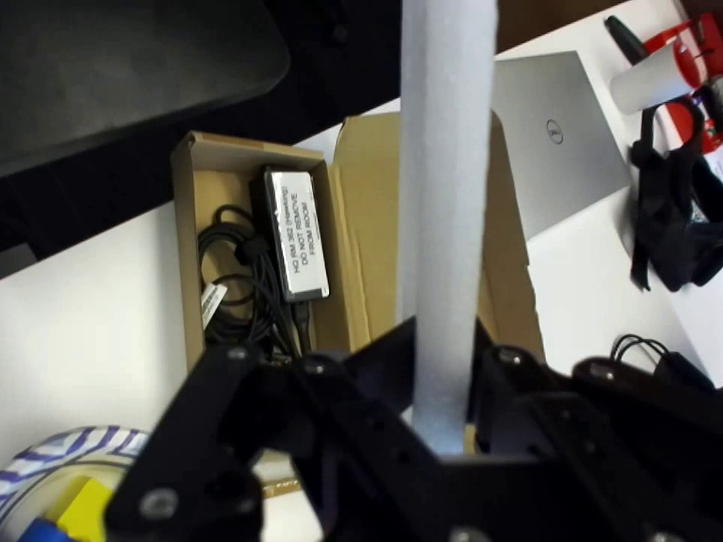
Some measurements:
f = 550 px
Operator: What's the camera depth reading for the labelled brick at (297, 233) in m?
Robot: 0.444
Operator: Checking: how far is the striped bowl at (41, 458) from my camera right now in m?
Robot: 0.299
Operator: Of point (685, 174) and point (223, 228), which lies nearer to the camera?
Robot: point (223, 228)
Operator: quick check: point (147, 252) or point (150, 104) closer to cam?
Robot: point (150, 104)
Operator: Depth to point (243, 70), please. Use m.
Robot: 0.316
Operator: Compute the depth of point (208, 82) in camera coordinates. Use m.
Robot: 0.300
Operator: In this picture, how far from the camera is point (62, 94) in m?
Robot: 0.249
